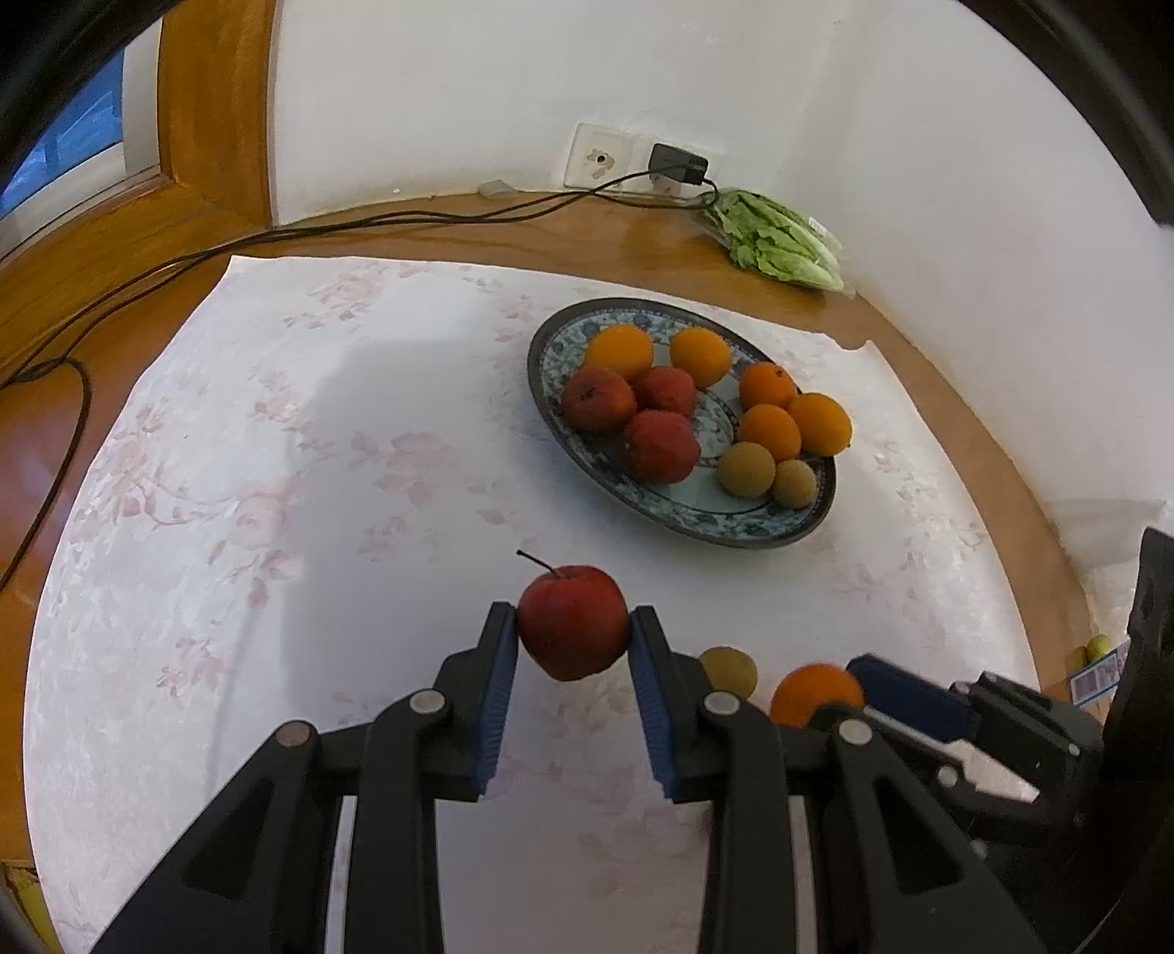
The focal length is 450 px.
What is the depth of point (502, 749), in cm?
12.7
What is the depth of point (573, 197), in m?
0.44
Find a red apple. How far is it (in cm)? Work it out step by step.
Pixel: (574, 623)
Endpoints: (516, 615), (628, 620)
Span in the image = √((628 - 516)² + (620 - 615)²) = 112 px
Physical span ≈ 2.9 cm
Depth = focal length · physical span / span in the image = 450 · 2.9 / 112 = 11.7 cm
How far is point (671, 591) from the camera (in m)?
0.17
